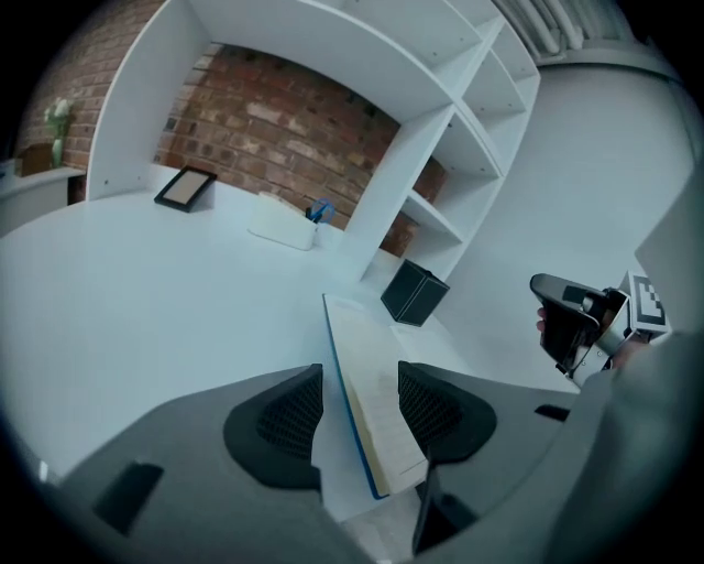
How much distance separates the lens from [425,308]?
34.1 centimetres

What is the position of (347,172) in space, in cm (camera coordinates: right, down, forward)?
(-3.1, -37.8, 51.2)

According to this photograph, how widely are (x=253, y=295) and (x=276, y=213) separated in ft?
0.792

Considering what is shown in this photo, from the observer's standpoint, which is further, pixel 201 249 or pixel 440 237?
pixel 440 237

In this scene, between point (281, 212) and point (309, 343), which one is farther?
point (281, 212)

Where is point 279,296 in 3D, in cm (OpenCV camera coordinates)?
(-11.6, 2.2, 24.0)

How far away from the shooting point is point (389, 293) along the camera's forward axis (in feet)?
1.239

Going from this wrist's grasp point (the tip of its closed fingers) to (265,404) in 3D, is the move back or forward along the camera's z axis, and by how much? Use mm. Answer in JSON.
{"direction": "back", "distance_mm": 64}

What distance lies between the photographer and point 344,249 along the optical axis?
1.602 feet

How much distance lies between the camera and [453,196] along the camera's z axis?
50.0 cm

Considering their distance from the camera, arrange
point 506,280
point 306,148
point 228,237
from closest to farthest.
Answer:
1. point 228,237
2. point 306,148
3. point 506,280

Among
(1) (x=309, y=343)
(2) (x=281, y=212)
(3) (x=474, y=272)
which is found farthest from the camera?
(3) (x=474, y=272)

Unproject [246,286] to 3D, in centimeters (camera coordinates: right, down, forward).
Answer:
(-16.0, 0.7, 22.0)

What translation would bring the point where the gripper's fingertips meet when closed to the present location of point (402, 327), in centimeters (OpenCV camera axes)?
(8.5, 3.9, 21.4)

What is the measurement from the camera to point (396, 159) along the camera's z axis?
371 millimetres

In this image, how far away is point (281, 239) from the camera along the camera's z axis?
39.7 centimetres

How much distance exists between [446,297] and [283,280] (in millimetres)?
780

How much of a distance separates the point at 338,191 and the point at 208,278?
0.490 metres

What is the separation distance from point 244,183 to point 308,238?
0.309 m

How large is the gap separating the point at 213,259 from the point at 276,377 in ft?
0.871

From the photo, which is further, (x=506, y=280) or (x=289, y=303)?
(x=506, y=280)

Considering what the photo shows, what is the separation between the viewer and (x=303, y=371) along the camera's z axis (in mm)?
82

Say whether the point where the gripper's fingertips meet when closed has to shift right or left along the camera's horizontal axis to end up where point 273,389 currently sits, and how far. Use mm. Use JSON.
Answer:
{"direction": "left", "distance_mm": 42}

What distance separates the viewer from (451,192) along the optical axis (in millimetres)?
511

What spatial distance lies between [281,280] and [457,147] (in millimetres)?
577

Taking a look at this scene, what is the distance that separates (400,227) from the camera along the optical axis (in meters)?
0.678

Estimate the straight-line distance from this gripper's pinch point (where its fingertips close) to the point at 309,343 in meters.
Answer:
0.112
